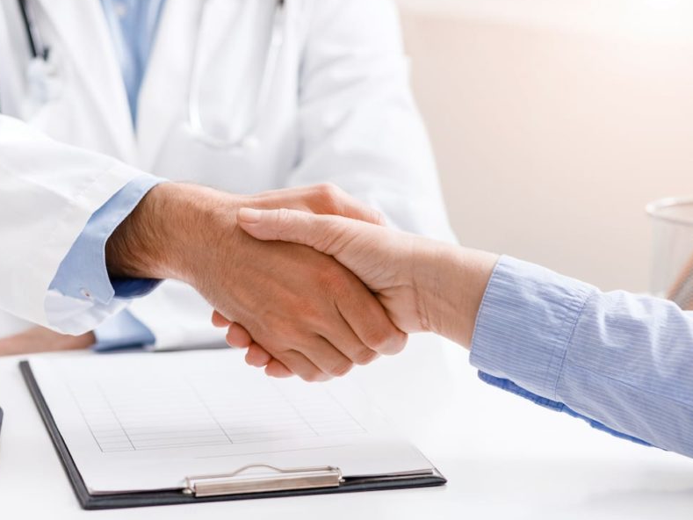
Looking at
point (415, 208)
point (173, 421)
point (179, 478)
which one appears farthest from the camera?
point (415, 208)

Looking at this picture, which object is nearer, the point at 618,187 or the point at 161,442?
the point at 161,442

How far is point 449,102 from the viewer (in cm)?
179

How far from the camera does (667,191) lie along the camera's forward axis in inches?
65.1

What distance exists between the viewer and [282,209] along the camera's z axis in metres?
0.85

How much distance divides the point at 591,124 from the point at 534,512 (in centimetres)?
118

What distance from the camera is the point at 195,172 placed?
134 centimetres

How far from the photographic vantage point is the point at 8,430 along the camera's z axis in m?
0.75

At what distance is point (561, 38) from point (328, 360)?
1059mm

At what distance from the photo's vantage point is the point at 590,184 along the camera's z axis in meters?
1.72

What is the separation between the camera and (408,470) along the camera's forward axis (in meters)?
0.68

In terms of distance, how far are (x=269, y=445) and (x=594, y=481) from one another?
25cm

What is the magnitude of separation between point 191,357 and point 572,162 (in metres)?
1.00

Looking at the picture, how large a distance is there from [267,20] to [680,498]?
979 mm

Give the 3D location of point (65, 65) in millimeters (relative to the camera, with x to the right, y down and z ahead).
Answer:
(-391, -271, 1290)

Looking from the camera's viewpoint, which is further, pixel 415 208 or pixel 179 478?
pixel 415 208

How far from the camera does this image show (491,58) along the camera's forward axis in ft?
5.73

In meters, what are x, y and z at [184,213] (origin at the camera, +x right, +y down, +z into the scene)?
(-0.15, -0.04, 0.85)

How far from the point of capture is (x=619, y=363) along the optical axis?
0.69 m

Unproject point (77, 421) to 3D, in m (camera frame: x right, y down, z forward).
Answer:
(-0.22, 0.13, 0.76)

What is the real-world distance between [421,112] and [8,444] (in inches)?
48.7

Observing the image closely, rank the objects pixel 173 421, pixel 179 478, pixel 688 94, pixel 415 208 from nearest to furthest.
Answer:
pixel 179 478, pixel 173 421, pixel 415 208, pixel 688 94

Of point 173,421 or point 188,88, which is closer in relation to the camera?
point 173,421
